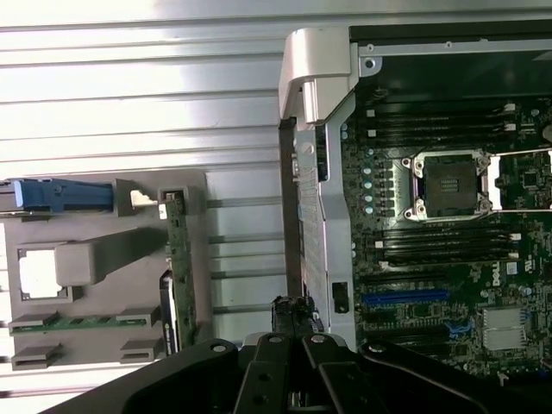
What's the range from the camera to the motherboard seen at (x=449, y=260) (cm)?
35.6 cm.

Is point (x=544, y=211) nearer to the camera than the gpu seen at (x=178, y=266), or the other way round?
The gpu seen at (x=178, y=266).

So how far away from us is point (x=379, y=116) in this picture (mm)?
351 mm.

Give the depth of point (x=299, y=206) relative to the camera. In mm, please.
341 mm.

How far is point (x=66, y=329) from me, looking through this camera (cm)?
34.4 cm.

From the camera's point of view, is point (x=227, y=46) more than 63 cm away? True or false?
False.

